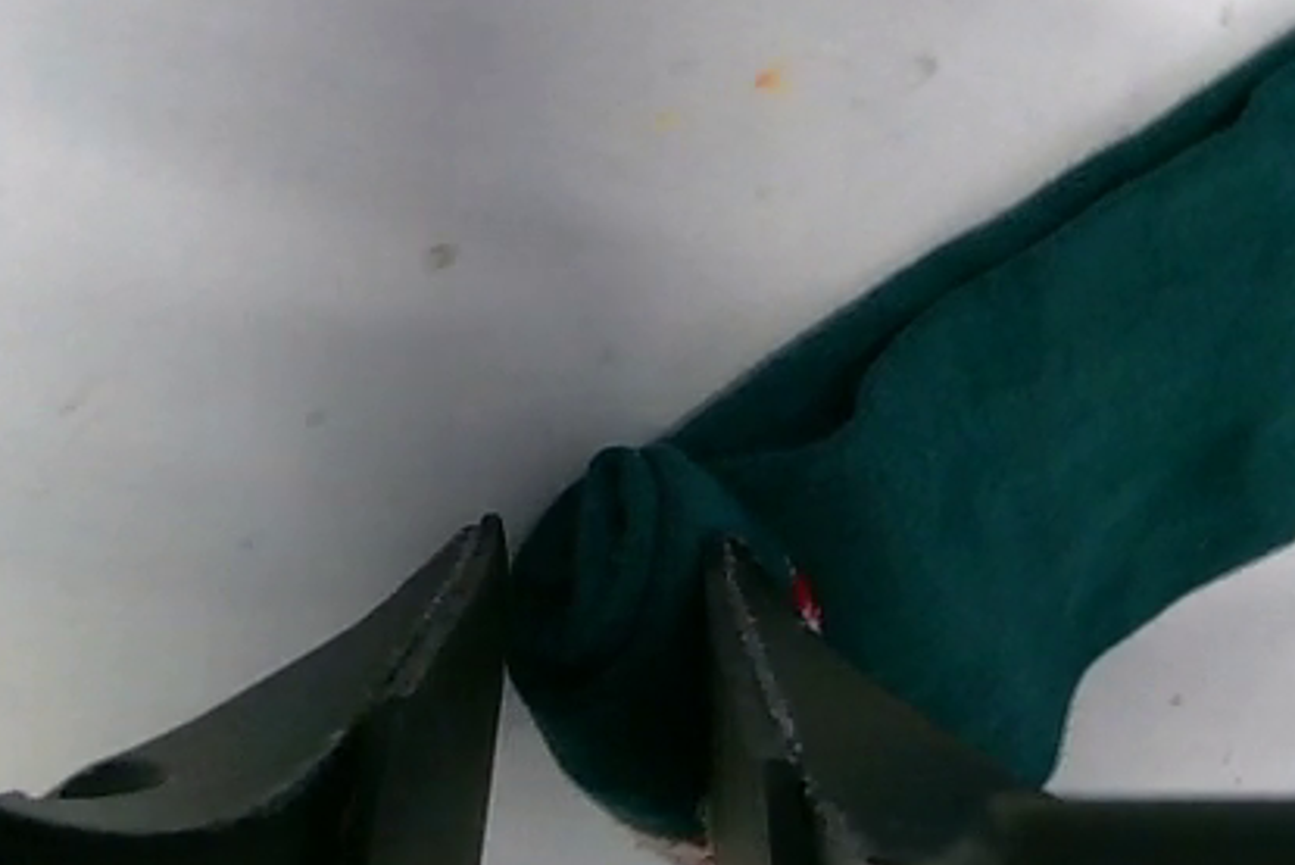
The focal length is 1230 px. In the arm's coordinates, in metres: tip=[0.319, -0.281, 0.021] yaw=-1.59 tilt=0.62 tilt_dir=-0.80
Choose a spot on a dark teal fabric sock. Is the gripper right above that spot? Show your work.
Dark teal fabric sock: at (1109, 398)
Where the gripper would land: (602, 559)
Gap right in the image: about 0.082 m
Gap up in the image: about 0.006 m
Image right, in the arm's axes = (cos(yaw), sin(yaw)) = (cos(-1.59), sin(-1.59)) = (-0.019, -1.000)
Image up, in the arm's axes = (-sin(yaw), cos(yaw)) = (1.000, -0.019)
Move = gap right * image right + gap up * image up = 0.082 * (-0.019, -1.000) + 0.006 * (1.000, -0.019) = (0.004, -0.082) m
Target = tip + move = (0.319, -0.281) + (0.004, -0.082) = (0.323, -0.363) m
Distance to move = sqrt(0.004^2 + (-0.082)^2) = 0.082 m
Lined up (within 0.02 m)? 0.082 >= 0.02, so no
